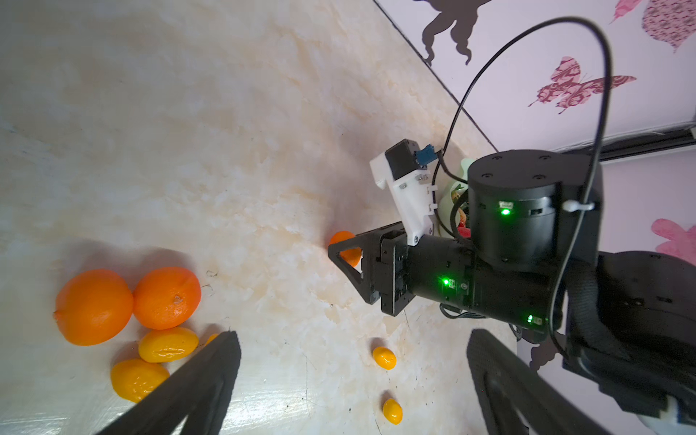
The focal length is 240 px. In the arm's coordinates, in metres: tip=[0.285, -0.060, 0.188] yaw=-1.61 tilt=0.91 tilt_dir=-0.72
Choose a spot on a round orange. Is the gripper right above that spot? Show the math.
Round orange: pixel (351, 256)
Going straight down, the gripper lands at: (229, 295)
Offset right in the image: about 0.123 m
Offset up in the image: about 0.034 m
Image right, in the arm's axes = (cos(yaw), sin(yaw)) = (cos(-1.61), sin(-1.61)) = (-0.039, -0.999)
Image up, in the arm's axes = (-sin(yaw), cos(yaw)) = (0.999, -0.039)
Move = offset right * image right + offset up * image up = 0.123 * (-0.039, -0.999) + 0.034 * (0.999, -0.039) = (0.029, -0.124) m
Target = tip + move = (0.285, -0.060) + (0.029, -0.124) = (0.314, -0.184) m
Distance to move = sqrt(0.029^2 + (-0.124)^2) = 0.127 m
Lined up (within 0.02 m)? 0.127 >= 0.02, so no
